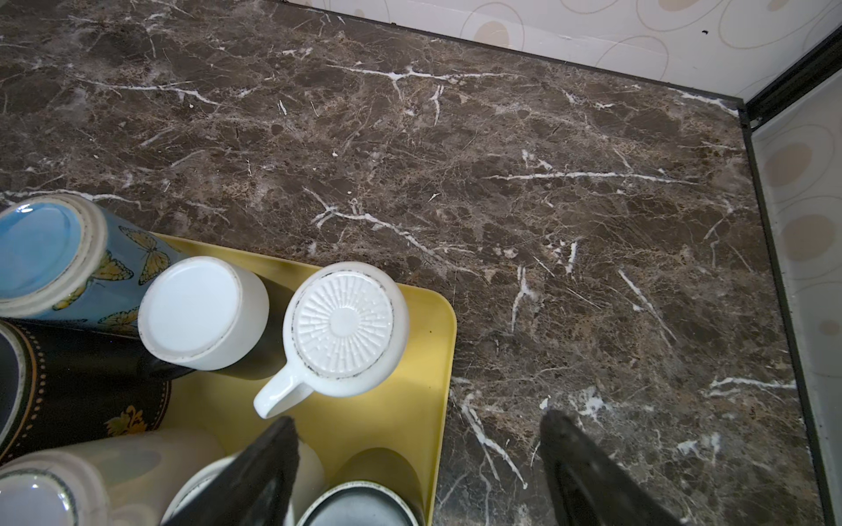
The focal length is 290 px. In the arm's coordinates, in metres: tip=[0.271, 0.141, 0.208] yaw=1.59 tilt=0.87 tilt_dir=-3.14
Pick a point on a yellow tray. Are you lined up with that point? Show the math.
Yellow tray: pixel (393, 417)
Going straight down, the gripper lands at: (413, 404)
Error right in the picture ≈ -0.018 m
Error up in the picture ≈ -0.010 m
Picture right, in the arm's axes = (cos(yaw), sin(yaw)) = (cos(1.59), sin(1.59)) = (-0.019, 1.000)
Picture up, in the arm's axes = (-sin(yaw), cos(yaw)) = (-1.000, -0.019)
Move = error right · picture right + error up · picture up = -0.018 · (-0.019, 1.000) + (-0.010) · (-1.000, -0.019) = (0.010, -0.018) m
New position = tip + move = (0.271, 0.141) + (0.010, -0.018) = (0.281, 0.123) m
Length of the move = √(0.010² + (-0.018)²) = 0.021 m
Lined up (within 0.02 m)? 0.021 ≥ 0.02, so no
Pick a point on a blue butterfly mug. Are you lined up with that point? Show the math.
Blue butterfly mug: pixel (80, 261)
Going straight down, the gripper lands at: (413, 404)
Error right in the picture ≈ -0.219 m
Error up in the picture ≈ 0.085 m
Picture right, in the arm's axes = (cos(yaw), sin(yaw)) = (cos(1.59), sin(1.59)) = (-0.019, 1.000)
Picture up, in the arm's axes = (-sin(yaw), cos(yaw)) = (-1.000, -0.019)
Move = error right · picture right + error up · picture up = -0.219 · (-0.019, 1.000) + 0.085 · (-1.000, -0.019) = (-0.081, -0.221) m
New position = tip + move = (0.271, 0.141) + (-0.081, -0.221) = (0.190, -0.080) m
Length of the move = √((-0.081)² + (-0.221)²) = 0.235 m
Lined up (within 0.02 m)? 0.235 ≥ 0.02, so no
